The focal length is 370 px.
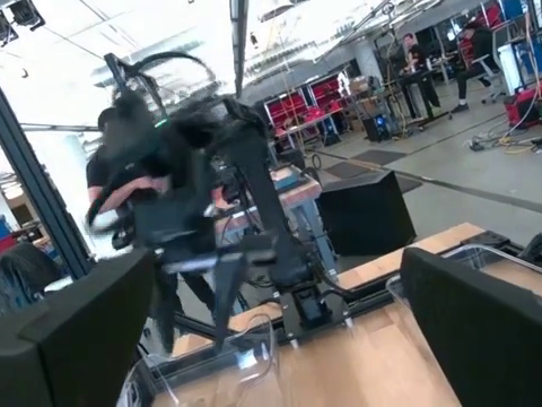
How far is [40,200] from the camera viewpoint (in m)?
0.609

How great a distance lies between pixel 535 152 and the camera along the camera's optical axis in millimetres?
3482

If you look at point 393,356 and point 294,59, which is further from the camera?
point 294,59

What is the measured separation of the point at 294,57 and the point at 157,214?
17.365 ft

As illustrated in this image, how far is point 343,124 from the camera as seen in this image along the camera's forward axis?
17.947ft

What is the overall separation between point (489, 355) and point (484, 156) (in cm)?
444.0

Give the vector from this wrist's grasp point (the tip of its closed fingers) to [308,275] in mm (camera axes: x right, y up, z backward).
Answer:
(64, -113, -564)

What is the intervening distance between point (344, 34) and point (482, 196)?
3253mm

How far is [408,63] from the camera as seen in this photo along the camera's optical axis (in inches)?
208.82

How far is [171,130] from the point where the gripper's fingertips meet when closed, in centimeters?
26.6

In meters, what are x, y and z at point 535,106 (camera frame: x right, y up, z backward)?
(2.660, 0.972, -3.778)

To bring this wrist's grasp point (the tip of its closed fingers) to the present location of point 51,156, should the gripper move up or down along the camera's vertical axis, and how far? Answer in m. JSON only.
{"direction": "up", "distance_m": 0.617}

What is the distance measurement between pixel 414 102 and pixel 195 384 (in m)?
5.639

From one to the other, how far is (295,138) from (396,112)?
5.161 feet

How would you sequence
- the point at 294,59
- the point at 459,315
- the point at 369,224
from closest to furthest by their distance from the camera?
the point at 459,315 < the point at 369,224 < the point at 294,59

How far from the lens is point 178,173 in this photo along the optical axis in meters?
0.333

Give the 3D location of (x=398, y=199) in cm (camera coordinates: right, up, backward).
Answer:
(88.9, 2.9, -261.6)

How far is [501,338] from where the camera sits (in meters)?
0.074

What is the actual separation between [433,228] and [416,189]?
105.8 centimetres

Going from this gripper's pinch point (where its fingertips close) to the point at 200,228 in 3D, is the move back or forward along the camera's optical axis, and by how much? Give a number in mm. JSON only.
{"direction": "forward", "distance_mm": 237}

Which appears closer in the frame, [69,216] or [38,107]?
[69,216]

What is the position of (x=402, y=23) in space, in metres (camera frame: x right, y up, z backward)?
(1.842, 2.532, -5.175)

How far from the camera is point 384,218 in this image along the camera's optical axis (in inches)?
99.98

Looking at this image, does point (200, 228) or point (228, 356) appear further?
point (228, 356)

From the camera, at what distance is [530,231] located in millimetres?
2299

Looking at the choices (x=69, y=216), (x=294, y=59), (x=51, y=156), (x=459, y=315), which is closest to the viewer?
(x=459, y=315)

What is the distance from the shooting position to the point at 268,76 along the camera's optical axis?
5.232m
